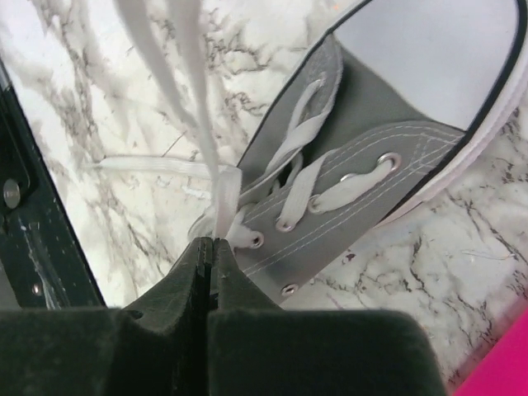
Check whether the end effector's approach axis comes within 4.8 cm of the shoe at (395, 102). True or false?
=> False.
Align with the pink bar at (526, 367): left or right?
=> Right.
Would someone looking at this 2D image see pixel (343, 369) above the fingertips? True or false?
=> False.
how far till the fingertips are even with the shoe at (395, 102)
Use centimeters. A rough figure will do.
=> 4 cm.
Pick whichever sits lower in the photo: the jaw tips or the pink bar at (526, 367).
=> The pink bar at (526, 367).
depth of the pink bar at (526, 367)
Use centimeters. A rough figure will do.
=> 15 cm.
